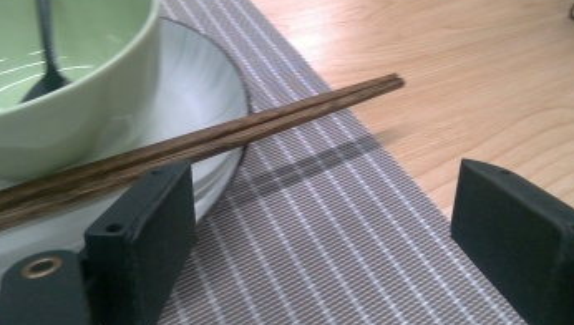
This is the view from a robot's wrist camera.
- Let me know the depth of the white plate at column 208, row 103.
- 19.3 centimetres
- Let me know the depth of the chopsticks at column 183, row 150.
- 14.6 centimetres
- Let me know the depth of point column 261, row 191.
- 17.9 centimetres
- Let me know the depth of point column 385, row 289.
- 15.2 centimetres
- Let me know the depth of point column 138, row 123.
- 15.4 centimetres
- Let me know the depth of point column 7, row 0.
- 17.1 centimetres
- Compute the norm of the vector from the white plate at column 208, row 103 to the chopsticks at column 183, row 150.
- 5.4 centimetres
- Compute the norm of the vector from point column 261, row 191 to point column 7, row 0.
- 15.3 centimetres
